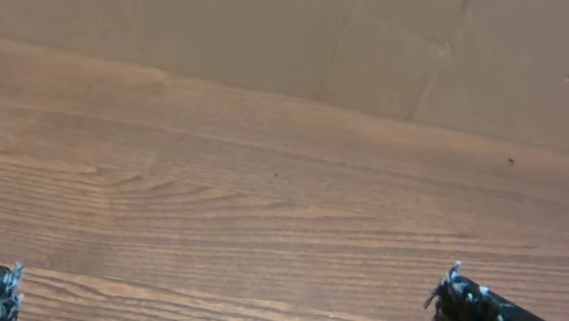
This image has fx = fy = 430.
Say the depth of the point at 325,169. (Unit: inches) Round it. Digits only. 19
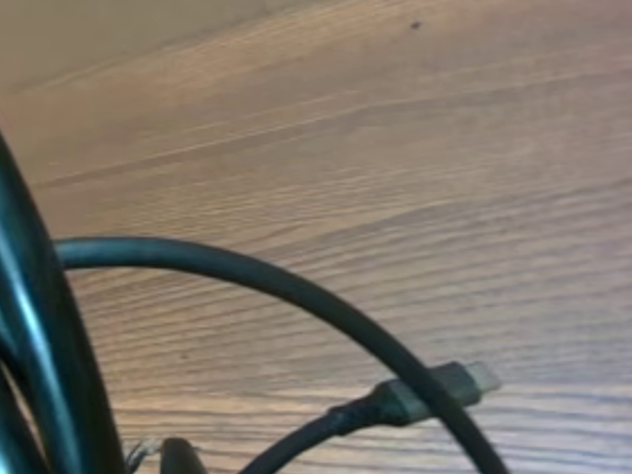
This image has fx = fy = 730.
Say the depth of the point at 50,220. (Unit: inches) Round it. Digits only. 22
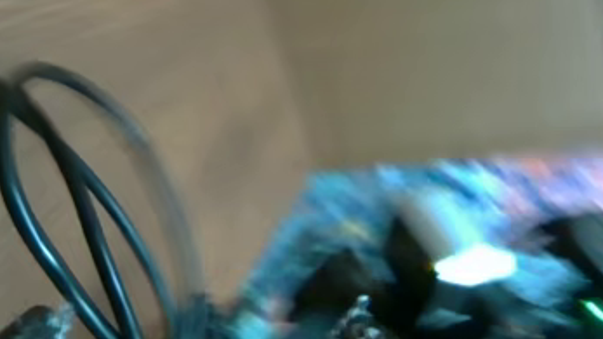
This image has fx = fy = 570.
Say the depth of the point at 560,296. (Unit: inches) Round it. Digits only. 11
